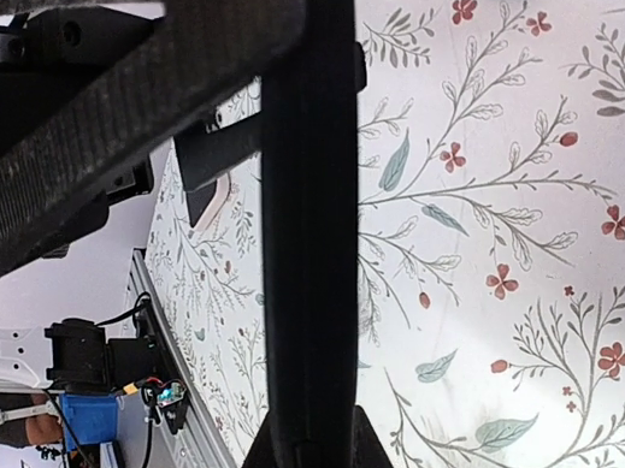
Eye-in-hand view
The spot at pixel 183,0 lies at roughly 38 mm from the camera.
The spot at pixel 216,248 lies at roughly 376 mm from the camera.
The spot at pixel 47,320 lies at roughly 618 mm from the camera.
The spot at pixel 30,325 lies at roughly 604 mm from the camera.
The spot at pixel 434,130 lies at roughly 193 mm from the camera.
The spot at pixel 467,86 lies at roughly 177 mm from the camera.
